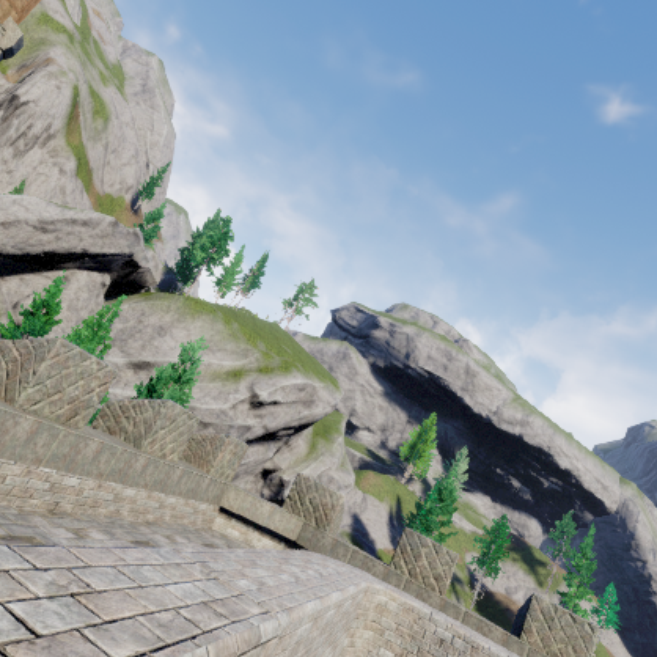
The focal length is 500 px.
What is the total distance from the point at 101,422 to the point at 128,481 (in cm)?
149

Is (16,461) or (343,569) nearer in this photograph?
(16,461)

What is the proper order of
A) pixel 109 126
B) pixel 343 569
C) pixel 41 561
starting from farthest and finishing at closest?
pixel 109 126
pixel 343 569
pixel 41 561

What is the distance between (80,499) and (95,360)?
2.08m

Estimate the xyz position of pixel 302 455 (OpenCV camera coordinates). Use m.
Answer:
(-3.28, 14.79, 59.82)

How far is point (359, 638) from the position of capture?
766 cm

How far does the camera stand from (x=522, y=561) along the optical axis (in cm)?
8068

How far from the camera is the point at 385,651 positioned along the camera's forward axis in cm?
786

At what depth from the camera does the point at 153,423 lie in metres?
8.81

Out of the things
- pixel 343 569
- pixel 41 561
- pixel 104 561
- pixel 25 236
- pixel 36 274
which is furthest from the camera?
pixel 36 274

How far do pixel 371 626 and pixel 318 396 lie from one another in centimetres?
4687

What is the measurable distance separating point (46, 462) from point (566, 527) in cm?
8781

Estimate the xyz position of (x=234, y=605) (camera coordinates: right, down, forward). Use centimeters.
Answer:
(-58, 168, 309)

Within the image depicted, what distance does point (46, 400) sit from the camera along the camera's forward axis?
6.33 metres

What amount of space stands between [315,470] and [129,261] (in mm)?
31224

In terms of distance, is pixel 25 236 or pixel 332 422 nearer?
pixel 25 236

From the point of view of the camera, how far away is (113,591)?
2.32m

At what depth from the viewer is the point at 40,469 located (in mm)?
6291

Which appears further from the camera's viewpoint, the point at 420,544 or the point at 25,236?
the point at 25,236

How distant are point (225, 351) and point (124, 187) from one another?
37.9 metres

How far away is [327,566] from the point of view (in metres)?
6.95

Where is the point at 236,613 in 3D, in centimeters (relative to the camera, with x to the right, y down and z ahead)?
(-55, 165, 296)

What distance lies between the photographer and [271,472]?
190 ft
